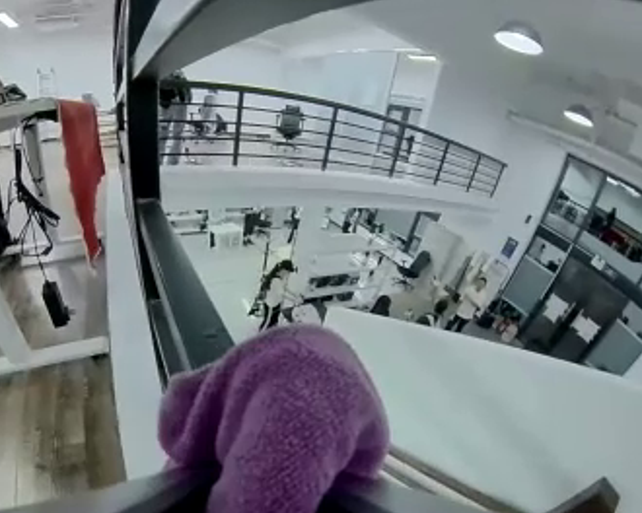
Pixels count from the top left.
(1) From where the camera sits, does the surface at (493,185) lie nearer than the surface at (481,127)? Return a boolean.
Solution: false
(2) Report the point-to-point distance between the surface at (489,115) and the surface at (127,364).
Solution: 719 cm
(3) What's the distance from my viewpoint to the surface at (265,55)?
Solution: 760 cm
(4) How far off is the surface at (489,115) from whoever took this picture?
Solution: 572 cm
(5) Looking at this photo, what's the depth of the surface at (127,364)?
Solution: 66 cm
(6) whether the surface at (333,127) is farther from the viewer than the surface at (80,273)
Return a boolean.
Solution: true
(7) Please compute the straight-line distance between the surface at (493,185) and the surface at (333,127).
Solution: 477 cm
